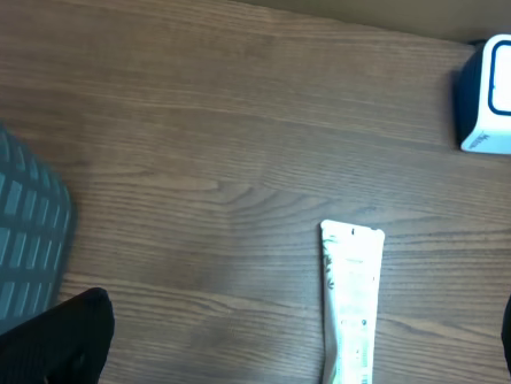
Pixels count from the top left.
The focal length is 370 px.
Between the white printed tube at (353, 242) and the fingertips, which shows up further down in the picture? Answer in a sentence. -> In the picture, the fingertips appear further down.
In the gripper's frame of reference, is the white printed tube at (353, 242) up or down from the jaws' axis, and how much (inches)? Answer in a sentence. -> The gripper should go 7 inches down.
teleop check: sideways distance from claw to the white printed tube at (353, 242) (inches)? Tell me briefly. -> Around 2 inches to the right.
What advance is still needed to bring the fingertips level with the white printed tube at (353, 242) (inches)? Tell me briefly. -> About 11 inches along the axis.
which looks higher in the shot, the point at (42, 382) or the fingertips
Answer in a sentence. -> In the shot, the fingertips appear higher than the point at (42, 382).
